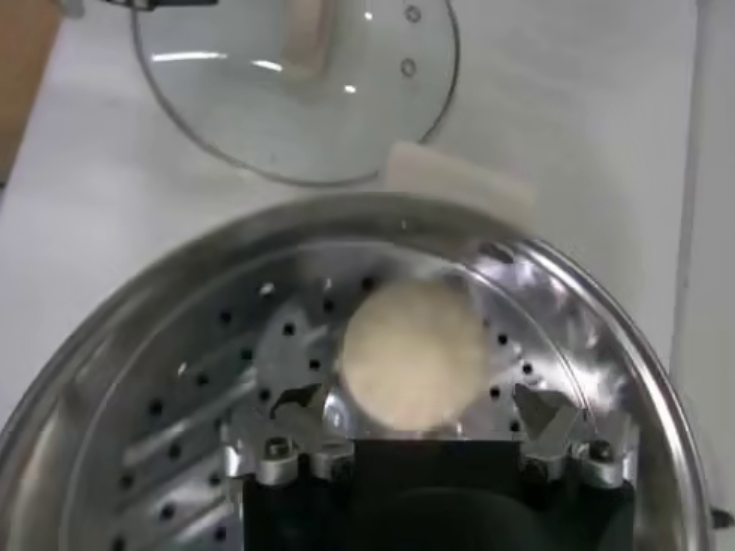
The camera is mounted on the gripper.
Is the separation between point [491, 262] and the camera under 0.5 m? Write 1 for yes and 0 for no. 1
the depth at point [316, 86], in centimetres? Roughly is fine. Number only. 44
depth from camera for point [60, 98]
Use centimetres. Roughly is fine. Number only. 41
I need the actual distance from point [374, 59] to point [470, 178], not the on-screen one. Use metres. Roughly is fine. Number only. 0.27
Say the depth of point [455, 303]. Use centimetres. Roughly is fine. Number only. 25
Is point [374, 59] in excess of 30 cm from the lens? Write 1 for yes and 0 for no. 1
